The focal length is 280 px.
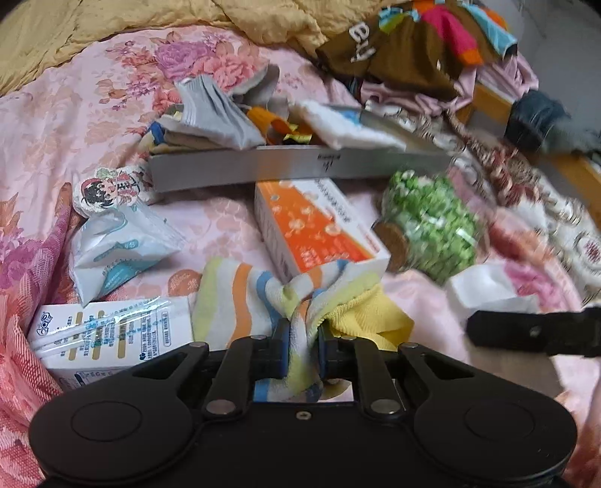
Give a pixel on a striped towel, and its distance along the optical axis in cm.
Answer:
[240,300], 16.0 cm

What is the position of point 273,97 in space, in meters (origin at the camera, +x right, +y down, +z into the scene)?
(-0.033, -0.173, 0.266)

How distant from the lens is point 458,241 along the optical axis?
258 millimetres

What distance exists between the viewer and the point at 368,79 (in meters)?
0.509

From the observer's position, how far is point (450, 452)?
0.041 metres

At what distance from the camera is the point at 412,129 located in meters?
0.481

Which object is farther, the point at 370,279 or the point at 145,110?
the point at 145,110

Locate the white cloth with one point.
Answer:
(484,289)

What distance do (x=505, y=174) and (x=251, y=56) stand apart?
541 mm

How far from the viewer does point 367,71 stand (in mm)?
491

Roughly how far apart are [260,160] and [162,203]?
10.6 cm

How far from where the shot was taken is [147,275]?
18.8 cm

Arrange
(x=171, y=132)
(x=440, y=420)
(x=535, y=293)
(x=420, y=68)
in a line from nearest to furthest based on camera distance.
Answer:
(x=440, y=420), (x=171, y=132), (x=535, y=293), (x=420, y=68)

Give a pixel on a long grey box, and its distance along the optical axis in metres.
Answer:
(300, 165), 0.257 metres

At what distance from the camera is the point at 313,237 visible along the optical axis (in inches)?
8.40

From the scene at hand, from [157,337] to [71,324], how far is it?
0.058 m

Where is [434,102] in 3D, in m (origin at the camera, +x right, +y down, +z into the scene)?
(0.264, -0.316, 0.460)

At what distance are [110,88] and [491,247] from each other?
648 mm

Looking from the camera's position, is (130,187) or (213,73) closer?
(130,187)

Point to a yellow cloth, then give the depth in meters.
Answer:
(370, 313), 0.148 meters

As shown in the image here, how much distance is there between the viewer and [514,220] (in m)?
0.312
